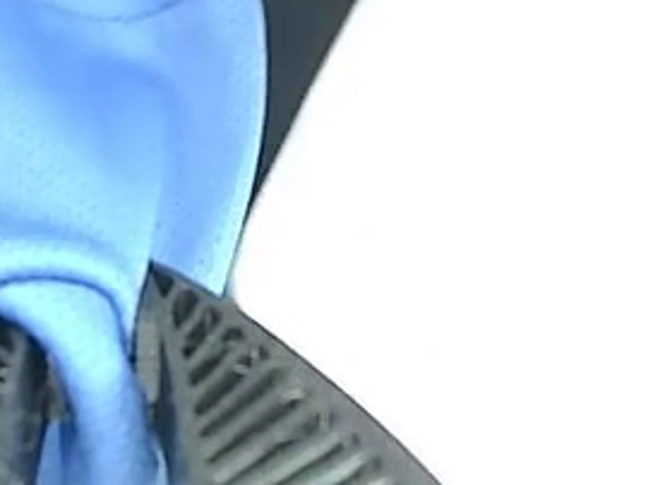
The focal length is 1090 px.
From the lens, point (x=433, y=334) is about 230 millimetres away.
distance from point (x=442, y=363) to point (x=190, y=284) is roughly 112 millimetres
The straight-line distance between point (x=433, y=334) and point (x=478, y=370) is 12 millimetres.
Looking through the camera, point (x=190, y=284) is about 126 millimetres away.
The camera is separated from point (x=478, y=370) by 232 millimetres.
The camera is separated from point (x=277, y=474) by 99 millimetres.
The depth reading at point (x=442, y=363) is 230 millimetres.
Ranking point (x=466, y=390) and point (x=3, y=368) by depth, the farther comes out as point (x=466, y=390).
